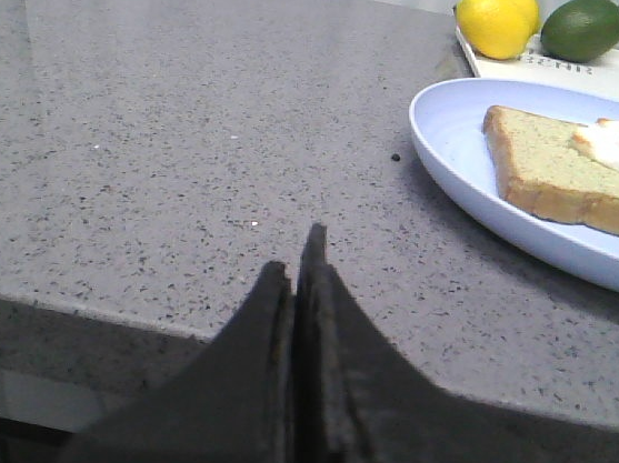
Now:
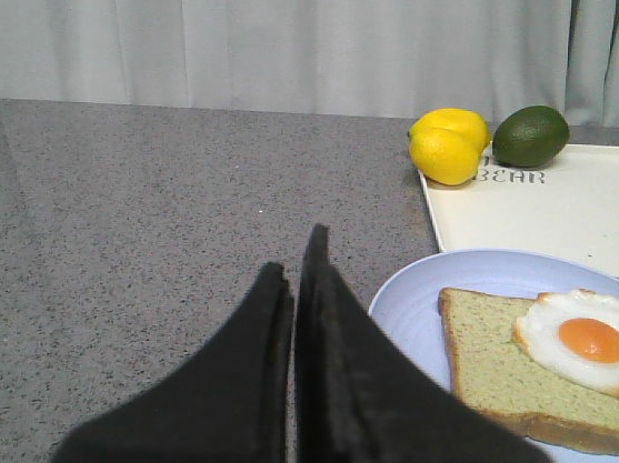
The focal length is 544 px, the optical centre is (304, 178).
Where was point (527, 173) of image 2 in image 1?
[573, 66]
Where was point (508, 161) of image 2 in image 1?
[555, 51]
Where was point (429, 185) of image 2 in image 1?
[472, 52]
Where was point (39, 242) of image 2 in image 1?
[50, 24]
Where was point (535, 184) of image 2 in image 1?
[581, 74]
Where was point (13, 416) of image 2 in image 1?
[8, 128]
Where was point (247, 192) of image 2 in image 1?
[276, 31]
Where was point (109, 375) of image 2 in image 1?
[119, 119]
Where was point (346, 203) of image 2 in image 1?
[382, 55]
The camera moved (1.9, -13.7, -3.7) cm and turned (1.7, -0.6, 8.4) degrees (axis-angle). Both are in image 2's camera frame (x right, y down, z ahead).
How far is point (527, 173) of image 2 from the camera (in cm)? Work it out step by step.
In image 1: (573, 66)
Lens distortion: small
Without the rotation = (573, 66) rotated by (-1.7, 0.6, -8.4) degrees = (560, 44)
Disparity in y = 44 - 173 = -129 px
Pixels from centre = 44 - 178 = -134 px
Depth = (focal length * move down - pixels from centre * move ahead) / disparity = (544 * (-13.7) - (-134) * (-3.7)) / (-129) = (-7452.8 - 495.8) / (-129) = -7948.6 / (-129) = 61.6 cm
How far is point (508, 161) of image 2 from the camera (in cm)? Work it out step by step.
In image 1: (555, 51)
Lens distortion: small
Without the rotation = (555, 51) rotated by (-1.7, 0.6, -8.4) degrees = (540, 32)
Disparity in y = 32 - 161 = -129 px
Pixels from centre = 32 - 178 = -146 px
Depth = (focal length * move down - pixels from centre * move ahead) / disparity = (544 * (-13.7) - (-146) * (-3.7)) / (-129) = (-7452.8 - 540.2) / (-129) = -7993 / (-129) = 62.0 cm
